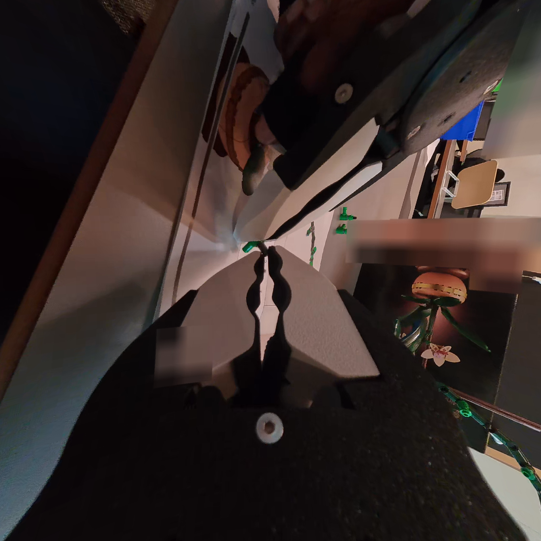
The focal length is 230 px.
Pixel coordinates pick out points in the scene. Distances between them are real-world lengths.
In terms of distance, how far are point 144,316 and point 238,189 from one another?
9.1cm

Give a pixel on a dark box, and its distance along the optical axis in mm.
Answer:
(440, 336), 311 mm

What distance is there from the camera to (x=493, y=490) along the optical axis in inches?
82.81

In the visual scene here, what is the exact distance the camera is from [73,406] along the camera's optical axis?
98 mm

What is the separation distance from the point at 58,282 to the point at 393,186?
1.717ft

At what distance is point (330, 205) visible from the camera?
0.480 ft

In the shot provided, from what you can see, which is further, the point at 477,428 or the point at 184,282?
the point at 477,428

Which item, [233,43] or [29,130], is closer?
[29,130]

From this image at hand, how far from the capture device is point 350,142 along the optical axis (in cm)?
9.1

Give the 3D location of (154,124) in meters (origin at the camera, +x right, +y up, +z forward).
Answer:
(-0.051, 0.064, 0.101)

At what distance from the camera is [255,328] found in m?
0.078

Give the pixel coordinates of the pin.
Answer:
(262, 247)

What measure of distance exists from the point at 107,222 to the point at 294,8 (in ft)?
0.440

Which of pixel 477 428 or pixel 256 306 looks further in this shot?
pixel 477 428

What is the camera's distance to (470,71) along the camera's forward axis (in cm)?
8.3

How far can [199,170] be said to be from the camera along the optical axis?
12.2cm

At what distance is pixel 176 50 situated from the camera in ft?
0.336

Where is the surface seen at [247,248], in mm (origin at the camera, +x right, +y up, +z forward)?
(-15, 14, 148)

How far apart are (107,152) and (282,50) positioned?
10.5cm
